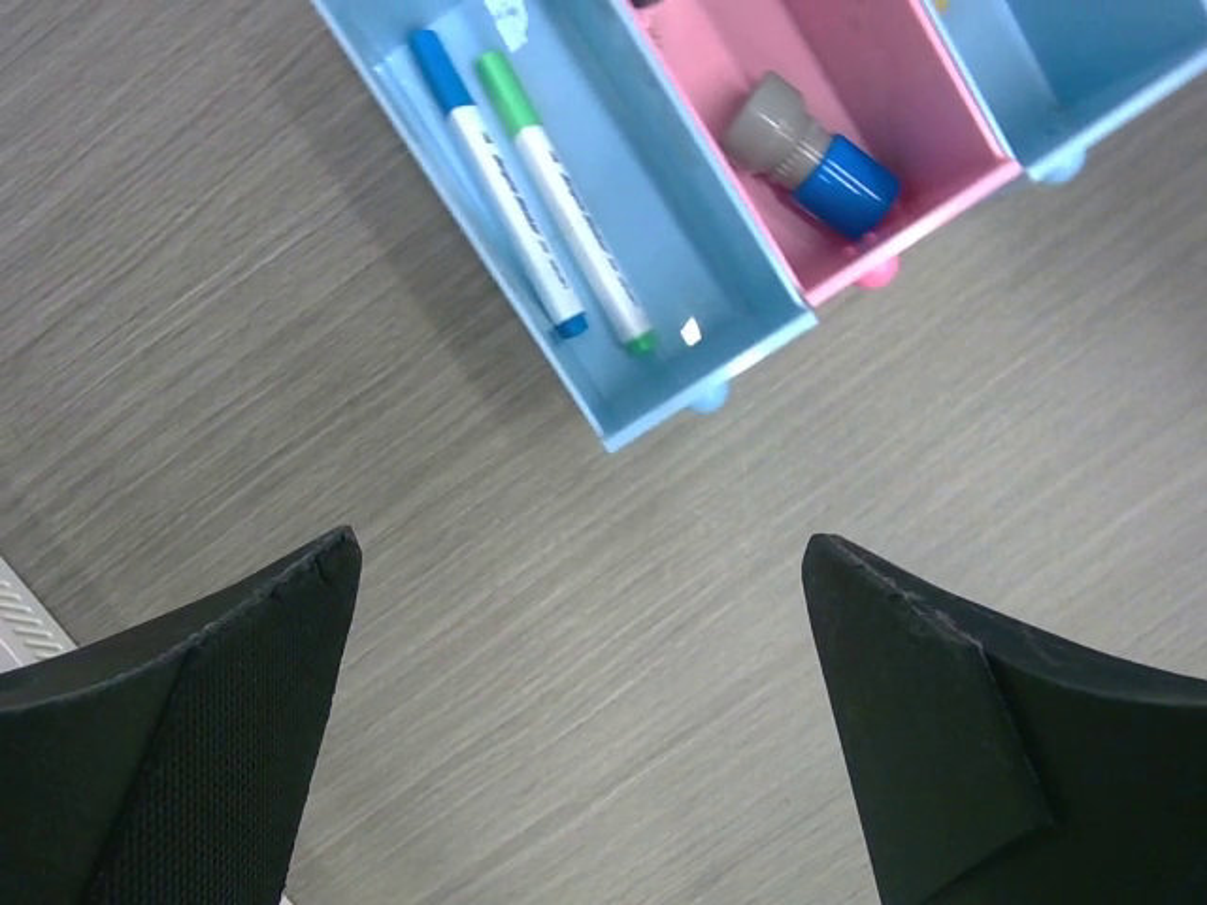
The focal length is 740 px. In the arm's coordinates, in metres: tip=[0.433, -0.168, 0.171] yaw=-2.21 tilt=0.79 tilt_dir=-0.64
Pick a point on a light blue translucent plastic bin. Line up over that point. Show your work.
Light blue translucent plastic bin: at (719, 293)
Where the gripper would land: (589, 469)
Error right in the image ≈ 0.051 m
Error up in the image ≈ 0.070 m
Image right, in the arm's axes = (cos(yaw), sin(yaw)) = (cos(-2.21), sin(-2.21)) = (-0.597, -0.803)
Image up, in the arm's axes = (-sin(yaw), cos(yaw)) = (0.803, -0.597)
Move = error right * image right + error up * image up = 0.051 * (-0.597, -0.803) + 0.070 * (0.803, -0.597) = (0.026, -0.083) m
Goal = tip + move = (0.433, -0.168) + (0.026, -0.083) = (0.459, -0.251) m
Distance to move = sqrt(0.026^2 + (-0.083)^2) = 0.087 m
Already lined up (within 0.02 m)? 0.087 >= 0.02, so no
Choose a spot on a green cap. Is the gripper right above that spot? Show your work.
Green cap: at (513, 104)
Where the gripper would land: (589, 469)
Error right in the image ≈ -0.028 m
Error up in the image ≈ 0.136 m
Image right, in the arm's axes = (cos(yaw), sin(yaw)) = (cos(-2.21), sin(-2.21)) = (-0.597, -0.803)
Image up, in the arm's axes = (-sin(yaw), cos(yaw)) = (0.803, -0.597)
Move = error right * image right + error up * image up = -0.028 * (-0.597, -0.803) + 0.136 * (0.803, -0.597) = (0.126, -0.059) m
Goal = tip + move = (0.433, -0.168) + (0.126, -0.059) = (0.559, -0.227) m
Distance to move = sqrt(0.126^2 + (-0.059)^2) = 0.139 m
Lined up (within 0.02 m)? 0.139 >= 0.02, so no
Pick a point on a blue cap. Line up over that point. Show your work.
Blue cap: at (849, 193)
Where the gripper would land: (589, 469)
Error right in the image ≈ 0.092 m
Error up in the image ≈ 0.102 m
Image right, in the arm's axes = (cos(yaw), sin(yaw)) = (cos(-2.21), sin(-2.21)) = (-0.597, -0.803)
Image up, in the arm's axes = (-sin(yaw), cos(yaw)) = (0.803, -0.597)
Move = error right * image right + error up * image up = 0.092 * (-0.597, -0.803) + 0.102 * (0.803, -0.597) = (0.027, -0.135) m
Goal = tip + move = (0.433, -0.168) + (0.027, -0.135) = (0.460, -0.303) m
Distance to move = sqrt(0.027^2 + (-0.135)^2) = 0.138 m
Already lined up (within 0.02 m)? 0.138 >= 0.02, so no
